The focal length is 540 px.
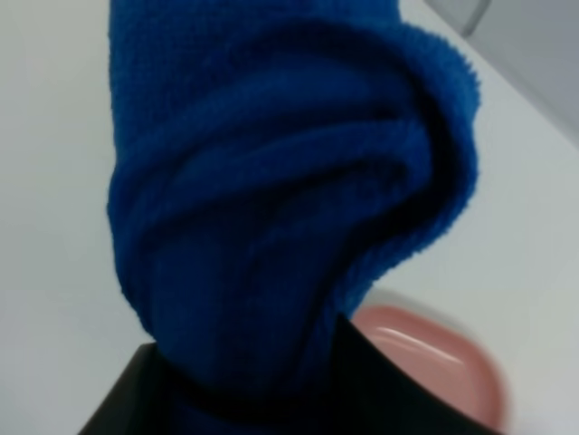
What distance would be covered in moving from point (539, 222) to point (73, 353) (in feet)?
1.258

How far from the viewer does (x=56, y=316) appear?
40.5 cm

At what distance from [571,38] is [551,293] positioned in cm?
19.9

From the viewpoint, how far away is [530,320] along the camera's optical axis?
439 mm

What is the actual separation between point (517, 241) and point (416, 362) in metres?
0.135

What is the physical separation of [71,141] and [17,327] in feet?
0.500

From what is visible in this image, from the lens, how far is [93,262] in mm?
423

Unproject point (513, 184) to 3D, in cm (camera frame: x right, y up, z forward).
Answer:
(19.5, 3.1, 47.3)

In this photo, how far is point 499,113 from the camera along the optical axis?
0.491 m

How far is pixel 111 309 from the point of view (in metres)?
0.410

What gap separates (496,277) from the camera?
447mm

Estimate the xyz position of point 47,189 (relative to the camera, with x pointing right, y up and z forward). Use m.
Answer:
(-0.190, 0.025, 0.436)

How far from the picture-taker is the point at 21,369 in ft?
1.286

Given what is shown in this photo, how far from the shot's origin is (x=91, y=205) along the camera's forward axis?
43.6cm

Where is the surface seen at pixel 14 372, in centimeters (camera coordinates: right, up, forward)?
(-19.3, -10.7, 39.1)

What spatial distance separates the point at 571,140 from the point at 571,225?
0.079 meters

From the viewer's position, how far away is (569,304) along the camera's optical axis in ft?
1.453

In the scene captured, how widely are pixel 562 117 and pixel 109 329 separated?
0.418 m
